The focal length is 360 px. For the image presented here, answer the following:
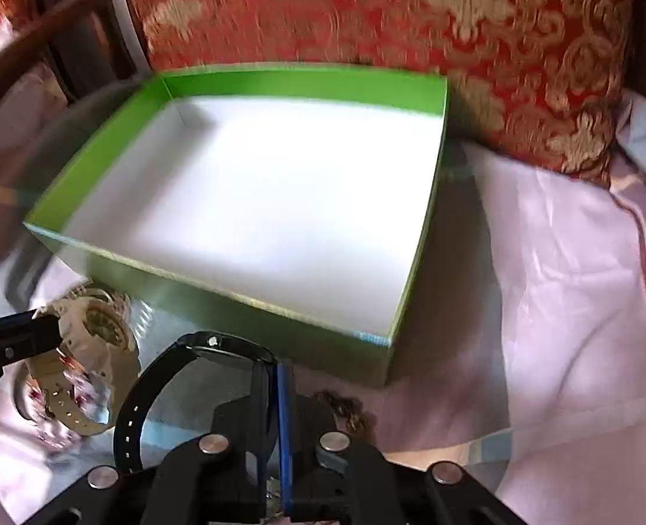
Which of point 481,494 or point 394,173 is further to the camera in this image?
point 394,173

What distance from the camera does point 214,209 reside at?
27.9 centimetres

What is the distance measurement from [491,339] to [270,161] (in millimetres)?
222

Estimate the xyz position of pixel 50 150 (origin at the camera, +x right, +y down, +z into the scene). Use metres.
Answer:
(-0.251, -0.111, 0.258)

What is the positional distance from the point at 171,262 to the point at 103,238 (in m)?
0.086

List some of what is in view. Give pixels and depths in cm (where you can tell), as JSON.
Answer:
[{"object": "green box", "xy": [414, 247]}, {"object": "lilac sheet", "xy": [573, 308], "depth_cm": 18.4}, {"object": "black watch", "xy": [185, 384], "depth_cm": 19.9}]

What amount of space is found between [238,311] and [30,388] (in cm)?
20.0

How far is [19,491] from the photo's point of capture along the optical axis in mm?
148

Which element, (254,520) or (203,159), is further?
(203,159)

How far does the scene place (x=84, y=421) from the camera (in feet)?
0.457

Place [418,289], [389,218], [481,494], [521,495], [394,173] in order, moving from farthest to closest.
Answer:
[394,173] → [389,218] → [418,289] → [521,495] → [481,494]

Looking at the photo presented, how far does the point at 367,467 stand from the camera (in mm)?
68

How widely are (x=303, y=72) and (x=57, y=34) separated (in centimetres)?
27.7

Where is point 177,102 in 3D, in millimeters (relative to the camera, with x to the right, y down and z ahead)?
(-144, -168, 324)

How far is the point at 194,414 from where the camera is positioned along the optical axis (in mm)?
188

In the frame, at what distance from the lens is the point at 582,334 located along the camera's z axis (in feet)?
0.563

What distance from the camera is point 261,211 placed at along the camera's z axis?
0.886ft

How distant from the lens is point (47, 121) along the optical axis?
25.9cm
